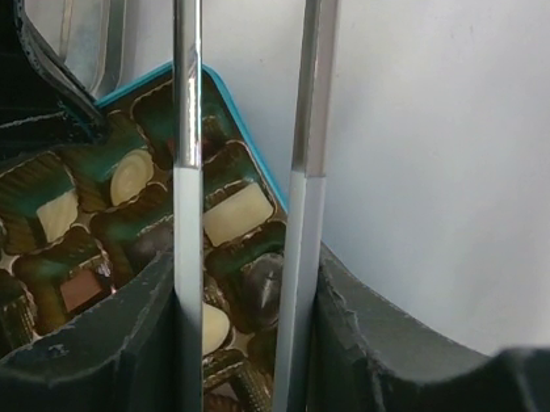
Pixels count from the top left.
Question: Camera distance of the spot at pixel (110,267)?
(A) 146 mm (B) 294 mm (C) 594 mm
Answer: (B) 294 mm

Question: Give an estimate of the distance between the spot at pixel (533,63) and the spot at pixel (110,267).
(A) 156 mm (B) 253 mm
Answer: (B) 253 mm

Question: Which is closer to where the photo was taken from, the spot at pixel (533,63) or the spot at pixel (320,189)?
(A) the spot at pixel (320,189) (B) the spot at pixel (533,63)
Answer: (A) the spot at pixel (320,189)

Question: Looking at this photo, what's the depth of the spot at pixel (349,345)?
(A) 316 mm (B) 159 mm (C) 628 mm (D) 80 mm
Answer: (D) 80 mm

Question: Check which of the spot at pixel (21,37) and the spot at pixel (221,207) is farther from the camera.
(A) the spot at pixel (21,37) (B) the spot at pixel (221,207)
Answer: (B) the spot at pixel (221,207)

